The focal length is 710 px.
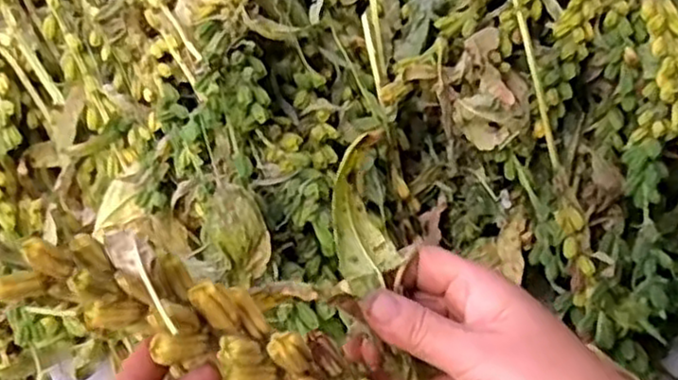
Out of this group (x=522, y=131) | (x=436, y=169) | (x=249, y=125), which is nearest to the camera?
(x=249, y=125)

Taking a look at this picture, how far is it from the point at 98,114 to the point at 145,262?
1.853ft

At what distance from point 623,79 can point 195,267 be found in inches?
20.28

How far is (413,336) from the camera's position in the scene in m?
0.322

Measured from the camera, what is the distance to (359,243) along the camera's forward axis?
0.356 meters

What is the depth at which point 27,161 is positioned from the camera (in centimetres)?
81.1

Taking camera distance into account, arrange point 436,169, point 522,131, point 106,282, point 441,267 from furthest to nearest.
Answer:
point 436,169 > point 522,131 > point 441,267 > point 106,282

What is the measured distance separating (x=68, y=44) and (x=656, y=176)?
652mm

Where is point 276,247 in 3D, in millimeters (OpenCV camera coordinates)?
(-57, 52, 647)

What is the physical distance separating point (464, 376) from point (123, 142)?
56.3cm

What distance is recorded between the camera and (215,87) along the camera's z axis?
0.692 meters

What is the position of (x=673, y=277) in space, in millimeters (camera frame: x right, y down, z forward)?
(393, 103, 836)

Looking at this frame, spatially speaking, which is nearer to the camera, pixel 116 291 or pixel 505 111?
pixel 116 291

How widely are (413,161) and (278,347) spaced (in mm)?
618

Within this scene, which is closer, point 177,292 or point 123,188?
point 177,292

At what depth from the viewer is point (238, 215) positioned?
629mm

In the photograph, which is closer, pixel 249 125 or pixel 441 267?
pixel 441 267

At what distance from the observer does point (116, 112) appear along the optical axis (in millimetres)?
777

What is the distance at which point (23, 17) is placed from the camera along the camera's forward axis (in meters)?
0.892

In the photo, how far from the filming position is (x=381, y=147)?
81.5cm

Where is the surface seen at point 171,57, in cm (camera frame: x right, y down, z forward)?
(-18.5, -14.8, 79.1)

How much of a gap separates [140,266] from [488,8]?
2.386 feet

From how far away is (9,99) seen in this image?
82.7cm
